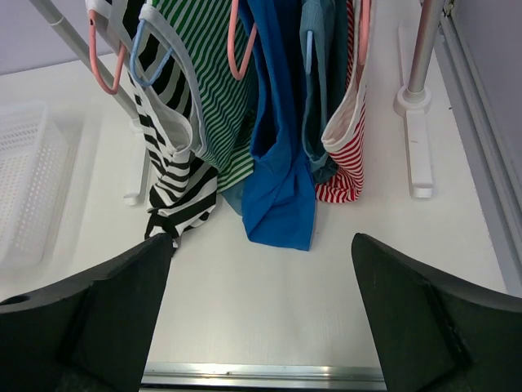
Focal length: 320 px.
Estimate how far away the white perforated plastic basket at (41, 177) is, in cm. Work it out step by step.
True size ~ 31.8 cm
Edges: (34, 102), (34, 264)
Size in pixels = 264 - 102 = 162 px
Distance = focal length * true size / size in pixels = 320 * 31.8 / 162 = 62.8 cm
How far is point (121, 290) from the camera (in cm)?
9.8
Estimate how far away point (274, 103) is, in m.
0.327
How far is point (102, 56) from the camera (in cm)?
81.7
